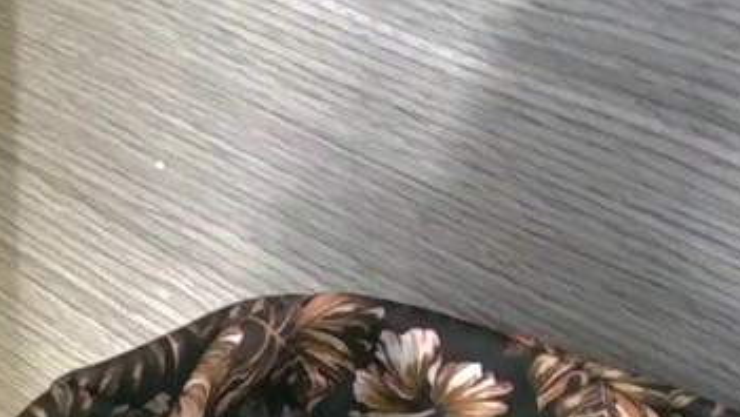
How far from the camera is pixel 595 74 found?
136 millimetres

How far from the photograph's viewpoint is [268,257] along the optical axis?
0.586 feet

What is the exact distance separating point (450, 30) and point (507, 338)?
1.90 inches

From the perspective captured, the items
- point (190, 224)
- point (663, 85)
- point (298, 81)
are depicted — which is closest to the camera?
point (663, 85)

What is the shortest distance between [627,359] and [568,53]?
0.160ft

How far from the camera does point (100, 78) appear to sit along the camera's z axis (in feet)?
0.612

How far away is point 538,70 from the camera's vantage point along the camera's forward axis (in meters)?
0.140

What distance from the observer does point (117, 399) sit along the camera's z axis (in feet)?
0.429

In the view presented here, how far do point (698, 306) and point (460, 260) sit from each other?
38 millimetres

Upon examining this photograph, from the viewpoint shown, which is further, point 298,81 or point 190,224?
point 190,224

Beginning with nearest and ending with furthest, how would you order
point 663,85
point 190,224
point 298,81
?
point 663,85 < point 298,81 < point 190,224

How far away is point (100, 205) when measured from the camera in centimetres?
19.9

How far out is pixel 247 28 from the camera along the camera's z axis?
0.537 ft

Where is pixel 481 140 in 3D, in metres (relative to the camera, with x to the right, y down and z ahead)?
(0.017, -0.010, 0.148)

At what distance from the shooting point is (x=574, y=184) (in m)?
0.143

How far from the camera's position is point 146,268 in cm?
19.8

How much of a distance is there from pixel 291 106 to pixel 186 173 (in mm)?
31

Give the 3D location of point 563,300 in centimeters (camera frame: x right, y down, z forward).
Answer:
(3.1, 1.5, 14.9)

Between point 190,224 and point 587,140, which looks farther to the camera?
point 190,224

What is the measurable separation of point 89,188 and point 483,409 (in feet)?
0.340

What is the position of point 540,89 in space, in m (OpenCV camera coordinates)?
(0.025, -0.017, 0.141)

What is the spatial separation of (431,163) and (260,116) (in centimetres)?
3.5

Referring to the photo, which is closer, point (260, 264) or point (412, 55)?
point (412, 55)
